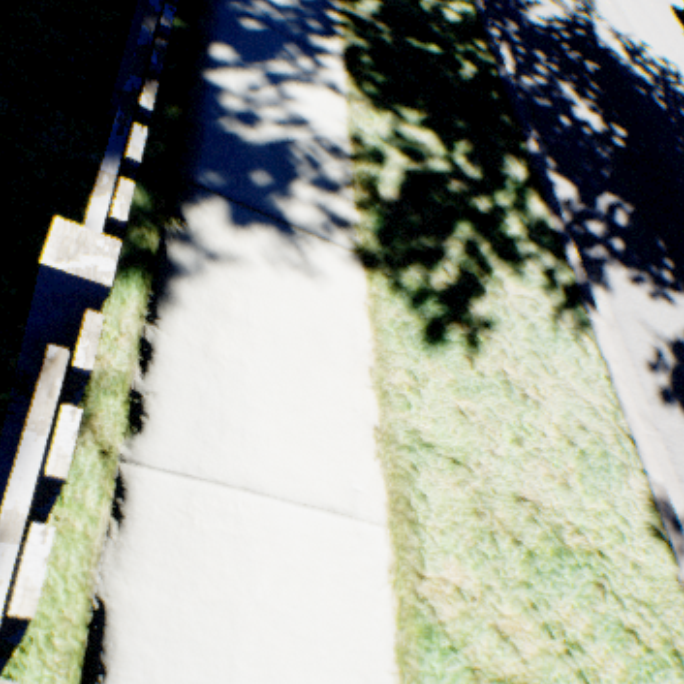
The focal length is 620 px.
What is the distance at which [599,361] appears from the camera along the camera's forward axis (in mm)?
4603

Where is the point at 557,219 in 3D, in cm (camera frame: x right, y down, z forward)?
(170, -93, 573)

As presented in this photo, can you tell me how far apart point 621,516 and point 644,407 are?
140 centimetres

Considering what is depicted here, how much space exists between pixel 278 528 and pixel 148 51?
1676 millimetres

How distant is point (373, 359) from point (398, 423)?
389 millimetres

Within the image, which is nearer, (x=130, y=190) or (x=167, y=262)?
(x=130, y=190)

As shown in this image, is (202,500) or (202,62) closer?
(202,500)

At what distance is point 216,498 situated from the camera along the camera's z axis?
2.27 m

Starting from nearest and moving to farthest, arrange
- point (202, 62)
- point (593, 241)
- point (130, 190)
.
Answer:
point (130, 190) → point (202, 62) → point (593, 241)

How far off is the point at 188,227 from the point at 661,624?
3104 millimetres

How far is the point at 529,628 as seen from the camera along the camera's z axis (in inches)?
108

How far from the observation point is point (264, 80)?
14.9 ft

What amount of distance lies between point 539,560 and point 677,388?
2.80 metres

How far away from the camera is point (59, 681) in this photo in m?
1.58

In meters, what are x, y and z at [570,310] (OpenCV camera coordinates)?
(1.57, -0.17, 4.84)

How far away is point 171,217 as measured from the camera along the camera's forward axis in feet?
10.3

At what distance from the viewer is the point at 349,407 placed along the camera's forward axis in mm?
2997

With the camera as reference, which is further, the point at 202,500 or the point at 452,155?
the point at 452,155

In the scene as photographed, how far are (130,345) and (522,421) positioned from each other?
2.25 m

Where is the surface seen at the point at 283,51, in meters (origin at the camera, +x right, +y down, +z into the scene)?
(-0.48, -2.09, 4.99)

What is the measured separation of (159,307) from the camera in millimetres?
2737

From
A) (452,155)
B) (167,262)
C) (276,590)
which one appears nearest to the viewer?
(276,590)

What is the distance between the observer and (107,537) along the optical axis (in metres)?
1.94
